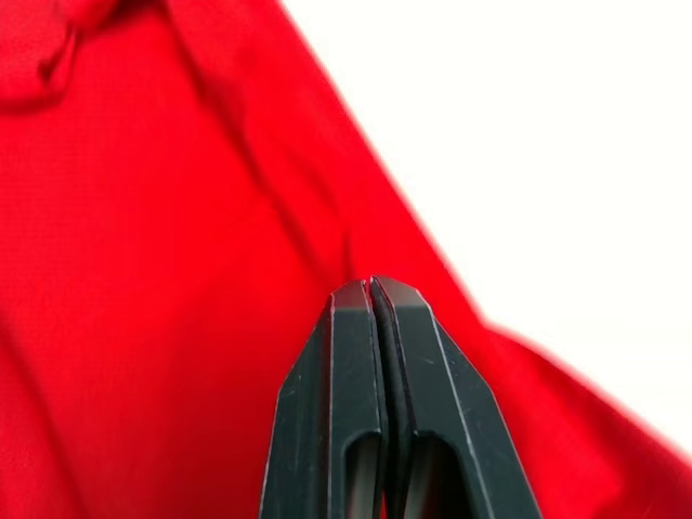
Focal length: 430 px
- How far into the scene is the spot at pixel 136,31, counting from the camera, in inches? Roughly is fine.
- Around 7 inches.
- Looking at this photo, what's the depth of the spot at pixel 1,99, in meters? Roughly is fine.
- I'd say 0.16 meters.
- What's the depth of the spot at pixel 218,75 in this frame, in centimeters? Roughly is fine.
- 16 centimeters, roughly.
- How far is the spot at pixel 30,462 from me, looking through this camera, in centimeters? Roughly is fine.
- Close to 11 centimeters.
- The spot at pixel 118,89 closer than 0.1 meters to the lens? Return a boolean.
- false
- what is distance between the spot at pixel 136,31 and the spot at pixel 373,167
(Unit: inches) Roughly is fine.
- It comes to 5 inches.
